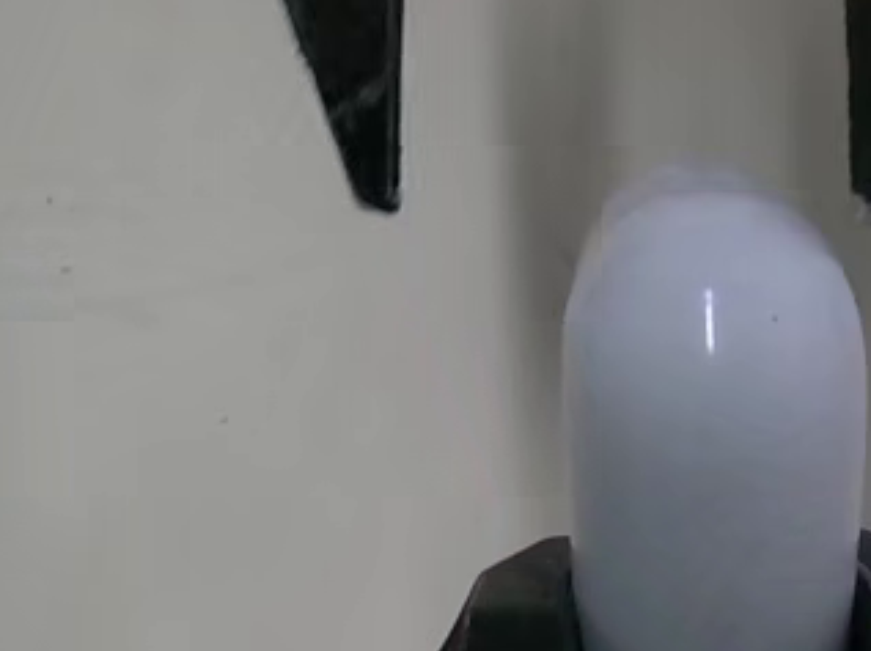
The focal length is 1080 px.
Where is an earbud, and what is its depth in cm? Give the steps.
Pixel: (715, 336)
Edge pixels: (575, 516), (858, 516)
Apparent size = 858 - 575 = 283 px
Physical size ≈ 2.0 cm
Depth = focal length · physical size / apparent size = 1080 · 2.0 / 283 = 7.6 cm
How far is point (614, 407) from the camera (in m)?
0.07
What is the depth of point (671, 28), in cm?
18.9
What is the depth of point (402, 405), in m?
0.18
